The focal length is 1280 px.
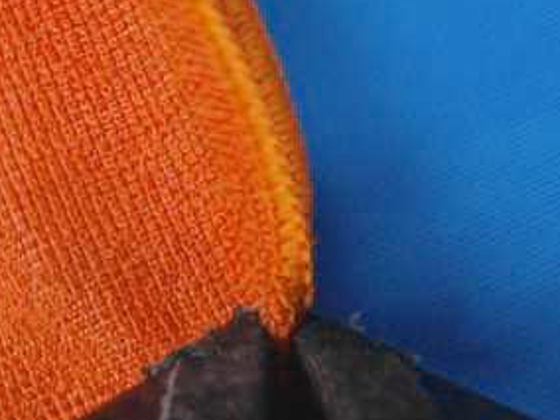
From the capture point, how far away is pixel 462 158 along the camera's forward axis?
0.186 m

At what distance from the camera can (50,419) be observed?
0.171 metres

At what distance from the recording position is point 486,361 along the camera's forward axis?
178 millimetres

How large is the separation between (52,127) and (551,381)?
0.077m

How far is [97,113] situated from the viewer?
0.582 feet

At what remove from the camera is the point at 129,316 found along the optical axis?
0.173 m

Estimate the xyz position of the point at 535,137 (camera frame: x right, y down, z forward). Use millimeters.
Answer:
(37, -10, 187)

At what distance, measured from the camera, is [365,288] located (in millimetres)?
181

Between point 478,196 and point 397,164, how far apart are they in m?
0.012

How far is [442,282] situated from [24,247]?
5.8 cm

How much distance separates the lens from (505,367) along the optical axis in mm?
177

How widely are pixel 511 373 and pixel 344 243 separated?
0.029m

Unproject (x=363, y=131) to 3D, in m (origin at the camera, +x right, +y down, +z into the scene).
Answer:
(0.012, -0.011, 0.188)

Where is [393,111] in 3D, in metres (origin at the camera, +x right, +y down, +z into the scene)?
(0.016, -0.014, 0.188)

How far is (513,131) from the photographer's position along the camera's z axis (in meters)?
0.187

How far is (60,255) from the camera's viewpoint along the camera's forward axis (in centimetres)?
17.4
